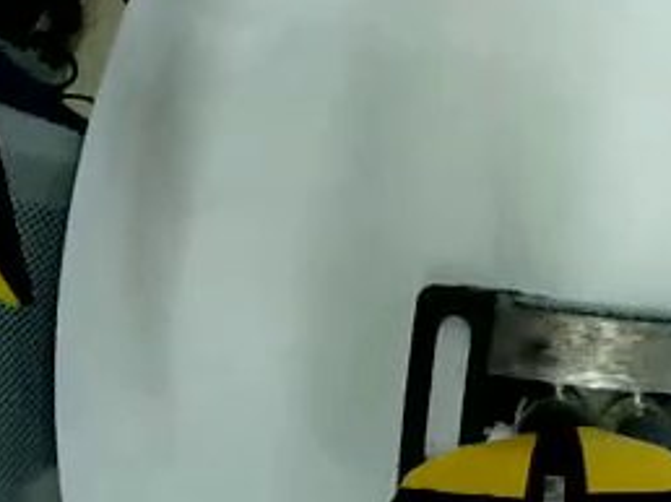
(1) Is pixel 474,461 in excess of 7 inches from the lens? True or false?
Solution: false
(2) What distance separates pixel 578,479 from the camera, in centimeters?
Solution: about 8.3 centimeters
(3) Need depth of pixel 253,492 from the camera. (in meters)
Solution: about 0.214 meters
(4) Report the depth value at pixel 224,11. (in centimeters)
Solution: about 23.5 centimeters
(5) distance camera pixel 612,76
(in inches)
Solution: about 6.9 inches
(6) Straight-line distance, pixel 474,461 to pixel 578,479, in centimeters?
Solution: about 1.9 centimeters
